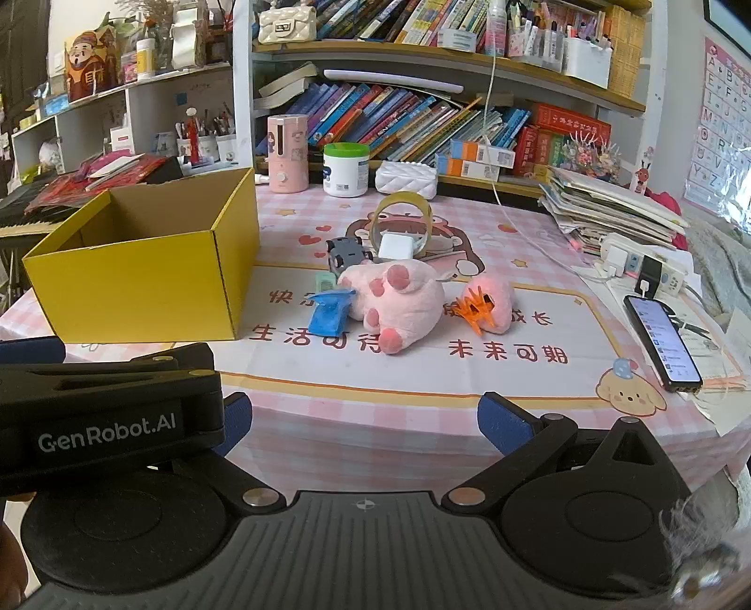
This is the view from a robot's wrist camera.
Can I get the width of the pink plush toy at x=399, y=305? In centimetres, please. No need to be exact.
9 cm
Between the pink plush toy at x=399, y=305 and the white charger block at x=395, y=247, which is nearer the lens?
The pink plush toy
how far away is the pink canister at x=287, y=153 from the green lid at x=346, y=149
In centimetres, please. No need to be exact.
12 cm
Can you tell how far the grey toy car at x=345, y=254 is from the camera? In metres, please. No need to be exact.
0.40 m
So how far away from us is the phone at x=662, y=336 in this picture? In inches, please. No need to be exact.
13 in
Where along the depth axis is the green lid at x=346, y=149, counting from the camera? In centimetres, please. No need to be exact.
62 cm
